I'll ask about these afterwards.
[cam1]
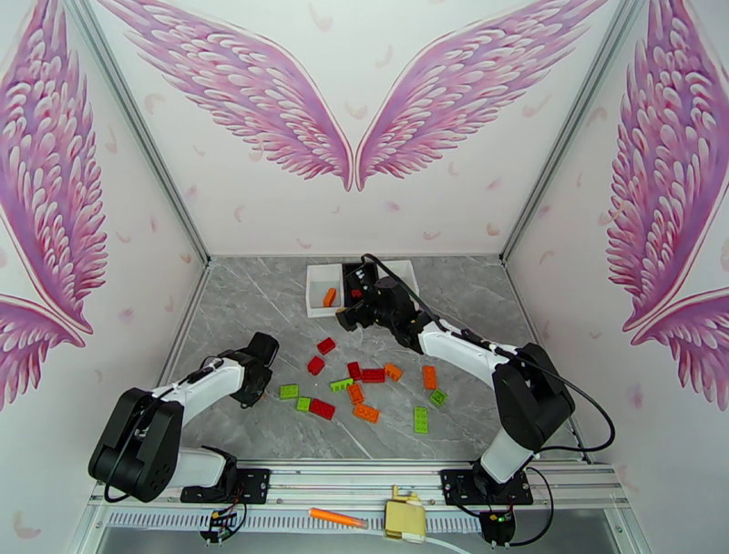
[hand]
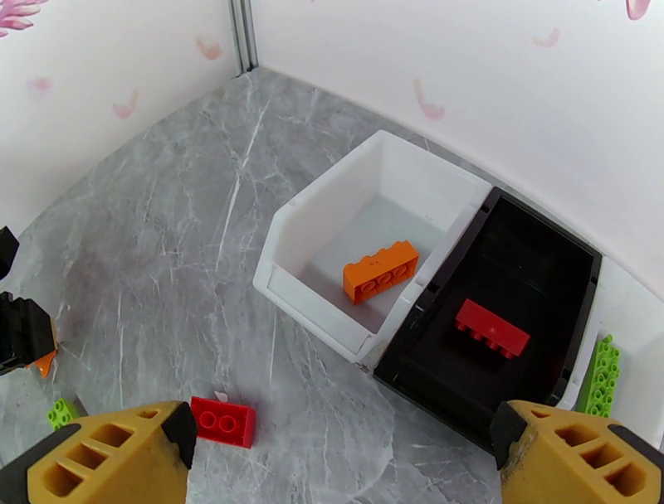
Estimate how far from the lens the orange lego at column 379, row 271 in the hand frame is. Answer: The camera is 28.1 cm from the orange lego at column 379, row 271 in the hand frame.
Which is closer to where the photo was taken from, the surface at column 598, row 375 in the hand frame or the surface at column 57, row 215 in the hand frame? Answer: It looks like the surface at column 598, row 375 in the hand frame is nearer.
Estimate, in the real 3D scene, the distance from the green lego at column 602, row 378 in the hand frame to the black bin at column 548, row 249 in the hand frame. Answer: Approximately 13.3 cm.
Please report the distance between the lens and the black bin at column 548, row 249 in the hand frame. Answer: 26.4 cm.
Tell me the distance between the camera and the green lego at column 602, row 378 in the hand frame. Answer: Maybe 22.2 cm.
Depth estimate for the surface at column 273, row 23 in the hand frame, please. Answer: 52.4 cm, roughly.
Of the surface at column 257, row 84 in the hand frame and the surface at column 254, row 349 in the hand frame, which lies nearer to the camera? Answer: The surface at column 254, row 349 in the hand frame is closer to the camera.
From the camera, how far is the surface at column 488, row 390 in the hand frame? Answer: Maybe 24.9 cm.
